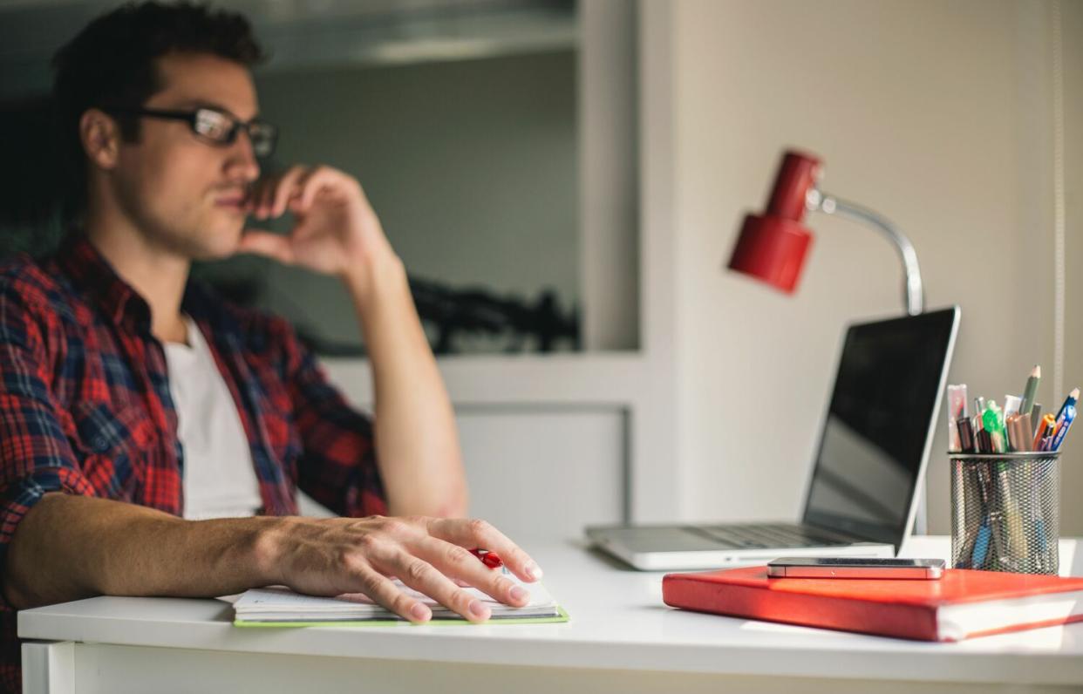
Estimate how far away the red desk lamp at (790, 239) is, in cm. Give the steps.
Edges: (742, 220), (924, 297)
Physical size parallel to the image plane ≈ 28.0 cm
Size in the image = √((924 − 742)² + (297 − 220)²) = 198 px
Focal length ≈ 1060 px
Distance from the camera = focal length × physical size ÷ size in the image = 1060 × 28.0 ÷ 198 = 149.9 cm
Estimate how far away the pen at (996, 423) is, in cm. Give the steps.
Edges: (990, 399), (998, 453)
Physical size parallel to the image plane ≈ 4.3 cm
Size in the image = √((998 − 990)² + (453 − 399)²) = 55 px
Distance from the camera = focal length × physical size ÷ size in the image = 1060 × 4.3 ÷ 55 = 82.9 cm
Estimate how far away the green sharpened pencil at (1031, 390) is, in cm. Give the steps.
Edges: (1036, 365), (1025, 415)
Physical size parallel to the image plane ≈ 4.2 cm
Size in the image = √((1036 − 1025)² + (415 − 365)²) = 51 px
Distance from the camera = focal length × physical size ÷ size in the image = 1060 × 4.2 ÷ 51 = 87.3 cm
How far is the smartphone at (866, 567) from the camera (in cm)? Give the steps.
Edges: (766, 567), (944, 569)
Physical size parallel to the image plane ≈ 12.1 cm
Size in the image = √((944 − 766)² + (569 − 567)²) = 178 px
Distance from the camera = focal length × physical size ÷ size in the image = 1060 × 12.1 ÷ 178 = 72.1 cm
